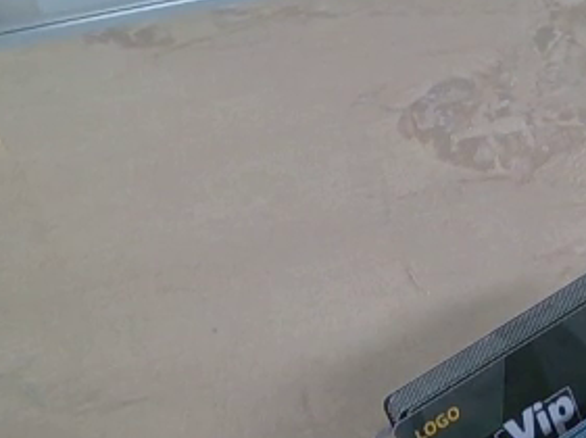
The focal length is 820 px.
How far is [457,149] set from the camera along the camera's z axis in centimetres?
40.9

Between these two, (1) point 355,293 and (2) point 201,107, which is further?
(2) point 201,107

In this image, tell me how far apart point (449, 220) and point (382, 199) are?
1.36 inches

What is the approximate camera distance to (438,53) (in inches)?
18.36

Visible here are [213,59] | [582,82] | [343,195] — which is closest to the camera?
[343,195]

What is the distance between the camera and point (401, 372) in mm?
322

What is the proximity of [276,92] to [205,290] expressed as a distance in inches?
5.49

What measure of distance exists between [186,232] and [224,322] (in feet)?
0.19

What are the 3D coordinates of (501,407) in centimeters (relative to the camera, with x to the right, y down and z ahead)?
(6.2, 5.6, 23.5)

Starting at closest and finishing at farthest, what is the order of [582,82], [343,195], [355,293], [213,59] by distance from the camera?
[355,293] → [343,195] → [582,82] → [213,59]

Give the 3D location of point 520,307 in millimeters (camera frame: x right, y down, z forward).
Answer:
(97, 37, 336)

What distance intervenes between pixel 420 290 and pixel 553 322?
0.360ft

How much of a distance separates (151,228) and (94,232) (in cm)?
2.7

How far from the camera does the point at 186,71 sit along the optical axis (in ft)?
1.57

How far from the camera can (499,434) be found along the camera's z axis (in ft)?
0.77

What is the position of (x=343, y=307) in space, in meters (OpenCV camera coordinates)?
(0.022, 0.038, 0.348)

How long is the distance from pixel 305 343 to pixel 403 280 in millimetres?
53

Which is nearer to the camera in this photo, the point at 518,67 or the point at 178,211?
the point at 178,211

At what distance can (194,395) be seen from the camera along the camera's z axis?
0.33m

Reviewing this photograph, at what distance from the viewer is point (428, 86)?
44.6 cm

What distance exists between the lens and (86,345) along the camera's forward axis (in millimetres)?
351

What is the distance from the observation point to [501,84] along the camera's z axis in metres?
0.44

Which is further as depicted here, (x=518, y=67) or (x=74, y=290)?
(x=518, y=67)
